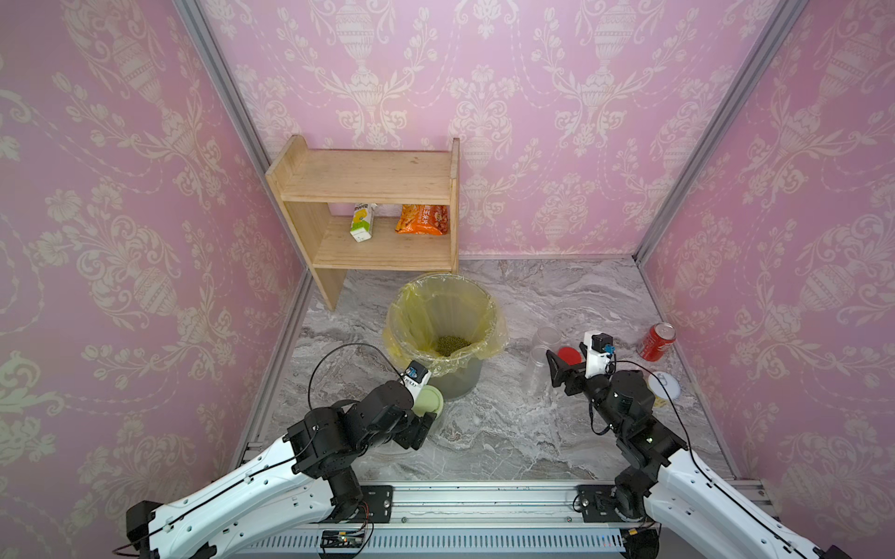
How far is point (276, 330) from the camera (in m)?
1.084
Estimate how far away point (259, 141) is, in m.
0.922
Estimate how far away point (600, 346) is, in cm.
65.3
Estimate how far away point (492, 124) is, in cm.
89.9
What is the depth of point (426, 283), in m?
0.814
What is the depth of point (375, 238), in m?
0.987
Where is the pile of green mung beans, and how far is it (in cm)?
(444, 344), 98.5 cm
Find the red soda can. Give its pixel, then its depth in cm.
(659, 337), 90.0 cm
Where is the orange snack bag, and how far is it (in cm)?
(415, 219), 96.6 cm
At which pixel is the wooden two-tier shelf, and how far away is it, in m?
(349, 210), 0.990 m
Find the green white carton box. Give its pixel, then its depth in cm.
(361, 229), 94.3 cm
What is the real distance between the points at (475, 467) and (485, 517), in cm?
9.9
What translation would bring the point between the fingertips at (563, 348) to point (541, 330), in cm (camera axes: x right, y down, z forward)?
-2.5, -2.8, 10.8
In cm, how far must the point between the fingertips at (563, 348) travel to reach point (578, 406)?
20.6
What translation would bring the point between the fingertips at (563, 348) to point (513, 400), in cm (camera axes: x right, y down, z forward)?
-9.6, 15.5, 11.0
